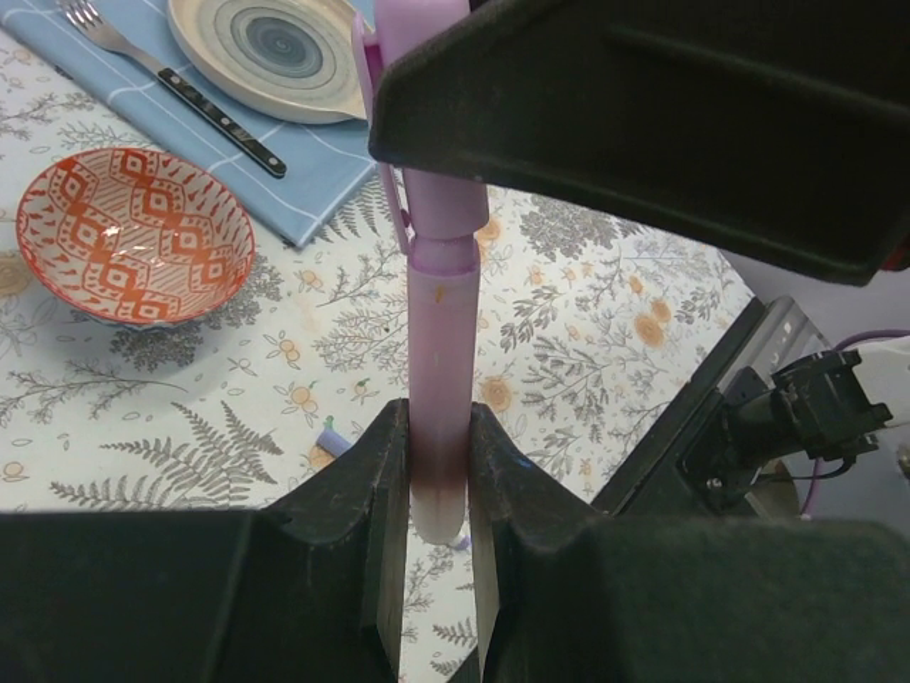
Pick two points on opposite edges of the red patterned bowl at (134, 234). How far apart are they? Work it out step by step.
True size: about 10.5 cm
Opposite edges: (135, 148), (135, 325)
Apparent size = 325 - 148 = 177 px
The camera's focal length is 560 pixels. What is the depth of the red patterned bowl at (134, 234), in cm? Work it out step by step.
Distance = focal length * true size / apparent size = 560 * 10.5 / 177 = 33.2 cm
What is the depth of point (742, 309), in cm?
68.5
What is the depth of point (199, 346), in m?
0.35
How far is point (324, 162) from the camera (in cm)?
46.0
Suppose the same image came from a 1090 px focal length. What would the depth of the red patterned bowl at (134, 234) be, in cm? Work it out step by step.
Distance = focal length * true size / apparent size = 1090 * 10.5 / 177 = 64.7 cm
